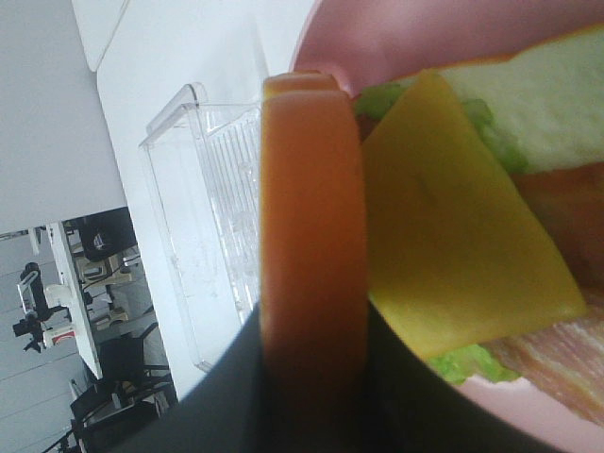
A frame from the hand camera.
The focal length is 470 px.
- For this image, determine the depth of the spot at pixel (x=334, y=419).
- About 0.083 metres.
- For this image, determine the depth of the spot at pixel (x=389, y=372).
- About 0.082 metres.
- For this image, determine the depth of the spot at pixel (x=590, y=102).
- About 0.115 metres.
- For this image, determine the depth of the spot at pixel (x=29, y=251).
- About 3.734 metres.
